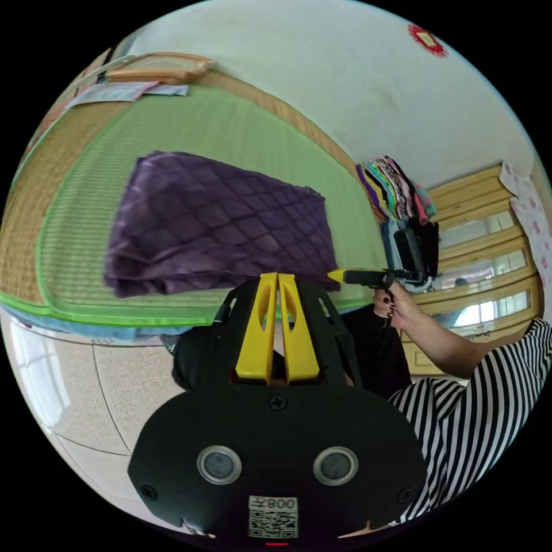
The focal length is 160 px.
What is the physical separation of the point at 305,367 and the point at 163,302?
0.557ft

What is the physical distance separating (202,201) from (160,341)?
0.594m

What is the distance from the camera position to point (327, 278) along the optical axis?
0.320 meters

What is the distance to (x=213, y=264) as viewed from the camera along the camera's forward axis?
177 mm

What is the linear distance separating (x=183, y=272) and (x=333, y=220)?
17.08 inches

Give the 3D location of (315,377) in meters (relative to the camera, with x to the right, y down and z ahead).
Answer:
(0.015, 0.041, 0.061)

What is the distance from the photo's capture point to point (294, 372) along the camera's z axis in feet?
0.204

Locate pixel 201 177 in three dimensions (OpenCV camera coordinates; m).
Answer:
(-0.103, -0.136, 0.173)

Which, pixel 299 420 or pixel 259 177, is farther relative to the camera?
pixel 259 177

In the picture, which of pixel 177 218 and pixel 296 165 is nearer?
pixel 177 218

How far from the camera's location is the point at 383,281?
0.807 feet

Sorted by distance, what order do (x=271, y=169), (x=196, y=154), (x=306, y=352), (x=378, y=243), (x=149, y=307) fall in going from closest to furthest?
(x=306, y=352), (x=149, y=307), (x=196, y=154), (x=271, y=169), (x=378, y=243)

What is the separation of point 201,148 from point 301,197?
224mm

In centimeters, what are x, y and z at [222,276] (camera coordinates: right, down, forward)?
(-7.1, -0.5, 19.1)

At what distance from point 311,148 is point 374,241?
1.643 ft

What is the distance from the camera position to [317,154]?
0.504 metres

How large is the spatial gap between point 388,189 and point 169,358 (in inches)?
53.65

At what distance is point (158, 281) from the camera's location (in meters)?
0.141

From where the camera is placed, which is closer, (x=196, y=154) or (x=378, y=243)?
(x=196, y=154)

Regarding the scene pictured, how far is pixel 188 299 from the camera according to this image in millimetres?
170

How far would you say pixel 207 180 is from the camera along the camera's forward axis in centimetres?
17.9

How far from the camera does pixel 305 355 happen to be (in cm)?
6.9

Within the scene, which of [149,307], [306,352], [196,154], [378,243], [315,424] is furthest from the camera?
[378,243]
